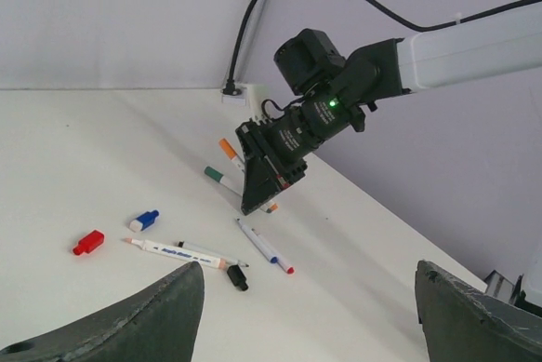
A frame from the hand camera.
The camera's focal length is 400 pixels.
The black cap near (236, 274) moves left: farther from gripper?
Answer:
yep
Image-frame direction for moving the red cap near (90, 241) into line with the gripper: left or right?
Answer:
right
